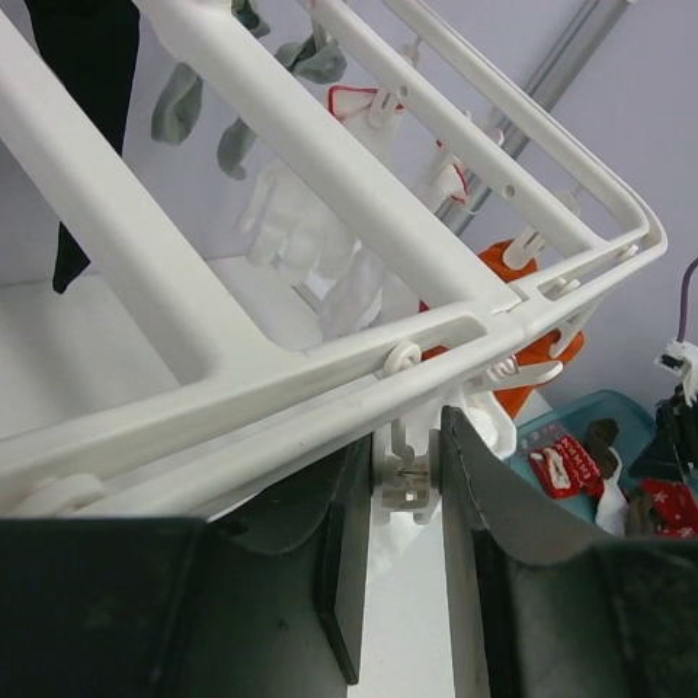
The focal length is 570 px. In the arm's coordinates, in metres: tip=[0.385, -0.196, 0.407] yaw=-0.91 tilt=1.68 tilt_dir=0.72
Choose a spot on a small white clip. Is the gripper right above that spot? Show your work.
Small white clip: at (409, 487)
Where the gripper would land: (405, 422)
Error right in the image ≈ -0.003 m
Error up in the image ≈ -0.025 m
Image right, in the arm's axes = (cos(yaw), sin(yaw)) = (cos(-0.91), sin(-0.91)) = (0.614, -0.790)
Image up, in the arm's axes = (-sin(yaw), cos(yaw)) = (0.790, 0.614)
Move = error right · image right + error up · image up = -0.003 · (0.614, -0.790) + (-0.025) · (0.790, 0.614) = (-0.022, -0.013) m
New position = tip + move = (0.385, -0.196) + (-0.022, -0.013) = (0.363, -0.209) m
Length of the move = √((-0.022)² + (-0.013)²) = 0.026 m
Lined up (within 0.02 m)? 0.026 ≥ 0.02, so no
